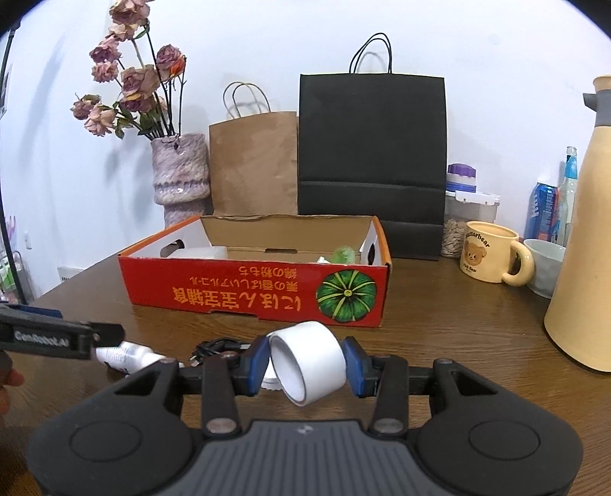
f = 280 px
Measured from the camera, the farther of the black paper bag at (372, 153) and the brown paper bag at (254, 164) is the brown paper bag.
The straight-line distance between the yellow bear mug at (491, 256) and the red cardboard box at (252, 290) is 14 in.
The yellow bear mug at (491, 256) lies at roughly 14 in from the camera.
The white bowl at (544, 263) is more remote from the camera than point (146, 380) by 9 in.
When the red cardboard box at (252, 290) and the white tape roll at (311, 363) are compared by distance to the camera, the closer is the white tape roll.
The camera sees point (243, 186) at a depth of 22 in.
